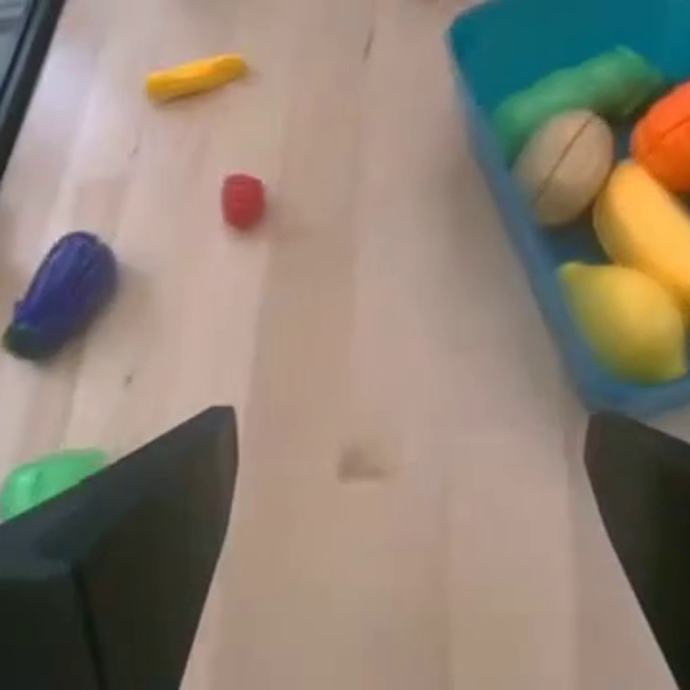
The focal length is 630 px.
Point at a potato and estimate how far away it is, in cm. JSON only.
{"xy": [564, 163], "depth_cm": 26.7}
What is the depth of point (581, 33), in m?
0.286
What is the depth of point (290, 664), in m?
0.253
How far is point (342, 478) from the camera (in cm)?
27.8
